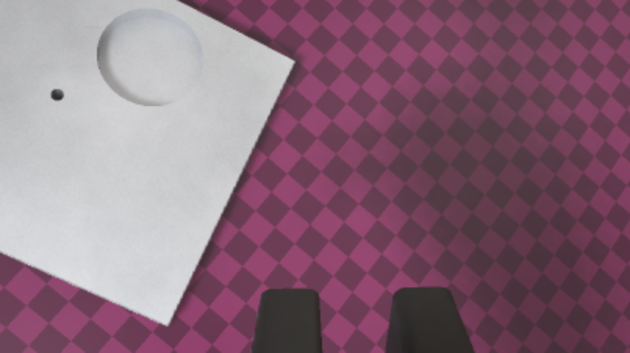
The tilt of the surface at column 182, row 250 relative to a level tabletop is 0 degrees.
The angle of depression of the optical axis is 71 degrees.
